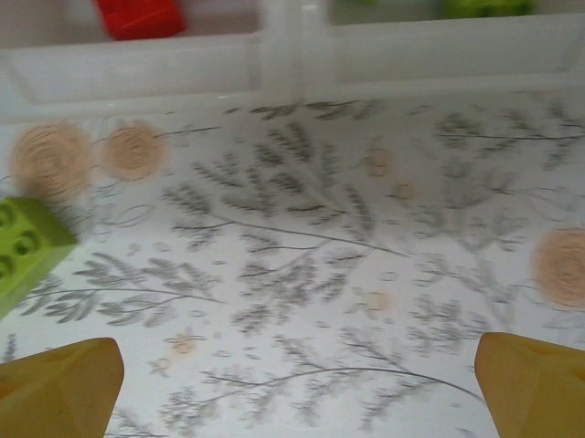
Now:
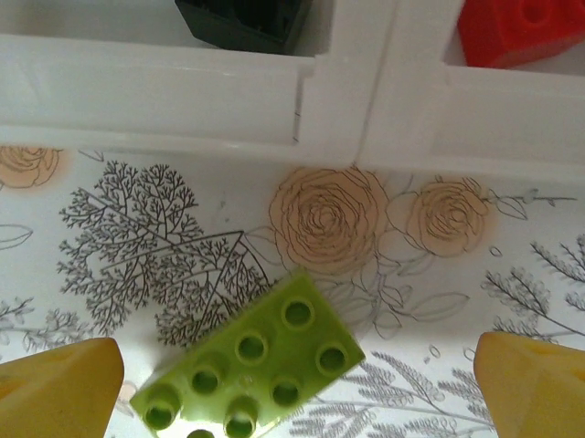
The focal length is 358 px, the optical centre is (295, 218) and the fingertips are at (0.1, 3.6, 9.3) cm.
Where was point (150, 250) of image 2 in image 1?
out of view
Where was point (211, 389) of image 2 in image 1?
out of view
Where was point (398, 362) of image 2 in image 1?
[112, 258]
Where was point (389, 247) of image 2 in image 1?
[96, 178]
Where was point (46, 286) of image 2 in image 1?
out of view
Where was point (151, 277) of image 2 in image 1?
out of view
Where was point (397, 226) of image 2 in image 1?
[98, 163]
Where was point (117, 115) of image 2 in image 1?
out of view
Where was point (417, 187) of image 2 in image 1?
[108, 135]
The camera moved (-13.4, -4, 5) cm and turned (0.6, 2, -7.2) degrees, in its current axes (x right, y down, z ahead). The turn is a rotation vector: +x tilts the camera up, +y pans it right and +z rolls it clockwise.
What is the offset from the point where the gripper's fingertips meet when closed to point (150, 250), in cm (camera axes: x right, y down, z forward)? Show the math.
Same point in image 1: out of view, so can't triangulate
Estimated depth ≈ 12.1 cm
Right of the camera = (x − centre x) × depth / focal length = (150 − 295) × 12.1 / 358 = -4.9 cm
Down from the camera = (y − centre y) × depth / focal length = (250 − 218) × 12.1 / 358 = 1.1 cm
Offset = (right, down, depth) − fingertips = (-4.9, 1.1, 12.1) − (0.1, 3.6, 9.3) = (-5.0, -2.5, 2.8) cm
If I closed now, would that point be between the fingertips? no
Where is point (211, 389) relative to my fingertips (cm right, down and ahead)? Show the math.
Same point in image 1: out of view, so can't triangulate
Estimated depth ≈ 10.1 cm
Right of the camera = (x − centre x) × depth / focal length = (211 − 295) × 10.1 / 358 = -2.4 cm
Down from the camera = (y − centre y) × depth / focal length = (389 − 218) × 10.1 / 358 = 4.8 cm
Offset = (right, down, depth) − fingertips = (-2.4, 4.8, 10.1) − (0.1, 3.6, 9.3) = (-2.5, 1.2, 0.8) cm
If I closed now, would that point be between the fingertips? maybe
